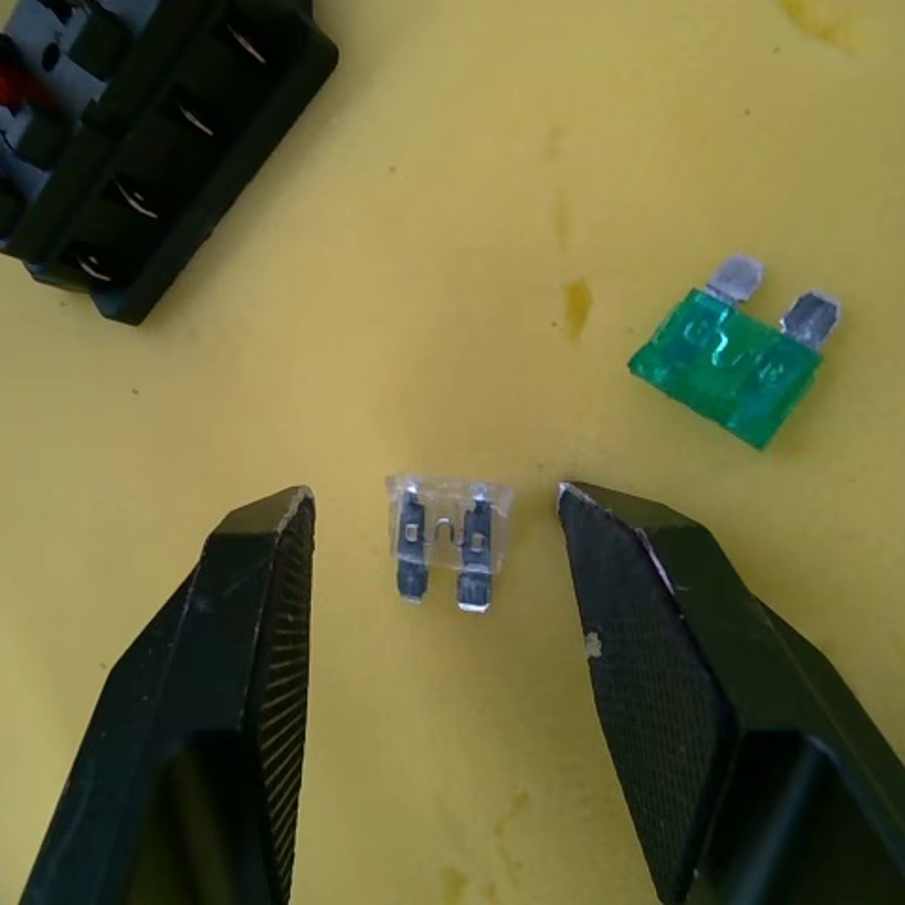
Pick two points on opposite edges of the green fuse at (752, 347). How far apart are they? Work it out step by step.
Physical size ≈ 1.7 cm
Edges: (681, 305), (812, 384)
Size in the image = √((812 - 681)² + (384 - 305)²) = 153 px
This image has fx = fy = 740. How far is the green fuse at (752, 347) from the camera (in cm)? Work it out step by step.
Depth = focal length · physical size / size in the image = 740 · 1.7 / 153 = 8.2 cm
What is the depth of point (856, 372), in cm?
8.3
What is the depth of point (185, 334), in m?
0.14
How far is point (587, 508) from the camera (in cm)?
9.0
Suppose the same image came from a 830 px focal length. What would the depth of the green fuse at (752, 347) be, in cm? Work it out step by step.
Depth = focal length · physical size / size in the image = 830 · 1.7 / 153 = 9.2 cm
